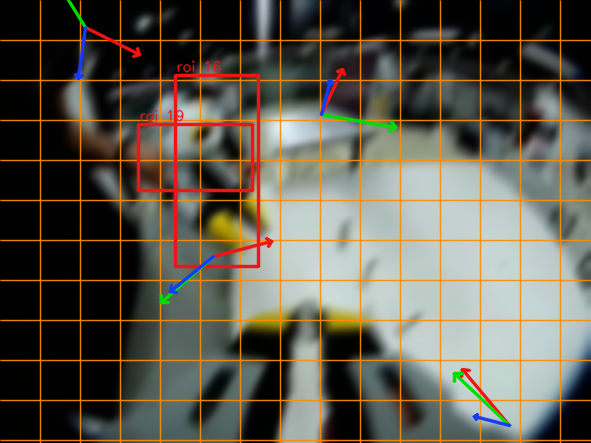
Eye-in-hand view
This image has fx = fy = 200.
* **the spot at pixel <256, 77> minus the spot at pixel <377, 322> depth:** 421.8 centimetres
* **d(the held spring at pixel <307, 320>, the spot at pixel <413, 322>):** 18.1 centimetres
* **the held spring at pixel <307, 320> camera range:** 10.8 centimetres
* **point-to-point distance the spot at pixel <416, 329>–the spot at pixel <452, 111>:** 549.6 centimetres
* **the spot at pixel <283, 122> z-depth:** 61.0 centimetres
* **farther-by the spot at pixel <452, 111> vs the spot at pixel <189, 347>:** 297.4 centimetres
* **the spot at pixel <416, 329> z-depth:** 23.3 centimetres
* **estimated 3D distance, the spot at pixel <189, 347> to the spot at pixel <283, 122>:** 67.5 centimetres
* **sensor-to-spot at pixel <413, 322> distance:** 20.1 centimetres
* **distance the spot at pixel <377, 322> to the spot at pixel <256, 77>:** 640.4 centimetres
